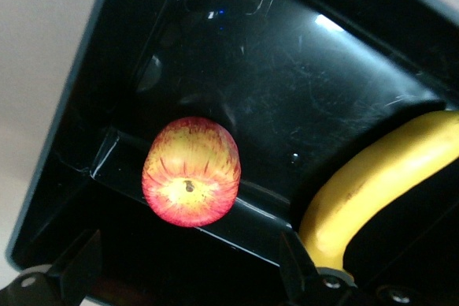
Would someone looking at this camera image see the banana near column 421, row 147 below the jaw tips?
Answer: no
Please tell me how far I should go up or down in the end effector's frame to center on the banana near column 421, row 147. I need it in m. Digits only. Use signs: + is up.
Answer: +0.047
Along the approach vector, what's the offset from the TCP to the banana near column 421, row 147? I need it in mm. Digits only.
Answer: 53
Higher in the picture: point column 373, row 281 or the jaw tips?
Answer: the jaw tips
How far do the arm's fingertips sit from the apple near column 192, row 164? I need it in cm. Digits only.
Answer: 5.1
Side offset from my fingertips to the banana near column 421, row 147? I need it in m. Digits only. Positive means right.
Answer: +0.159
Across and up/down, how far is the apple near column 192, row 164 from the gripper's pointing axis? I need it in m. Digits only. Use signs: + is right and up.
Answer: [-0.001, +0.039]
